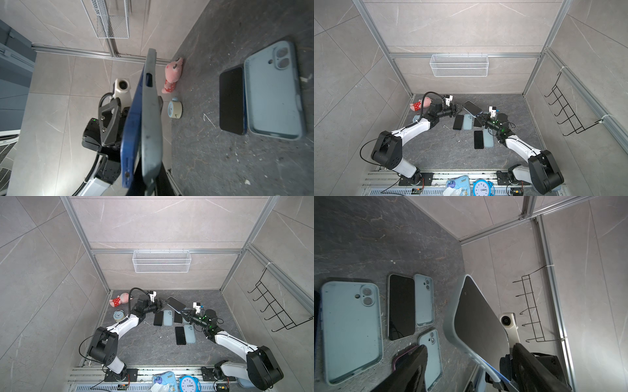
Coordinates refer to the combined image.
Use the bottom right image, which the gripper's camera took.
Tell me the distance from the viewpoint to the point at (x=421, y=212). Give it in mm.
415

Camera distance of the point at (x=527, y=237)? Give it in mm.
637

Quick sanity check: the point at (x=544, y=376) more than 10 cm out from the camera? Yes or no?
No.

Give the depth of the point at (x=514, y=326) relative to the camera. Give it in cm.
25

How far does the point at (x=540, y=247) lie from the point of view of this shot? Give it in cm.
62

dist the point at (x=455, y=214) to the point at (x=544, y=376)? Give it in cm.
60

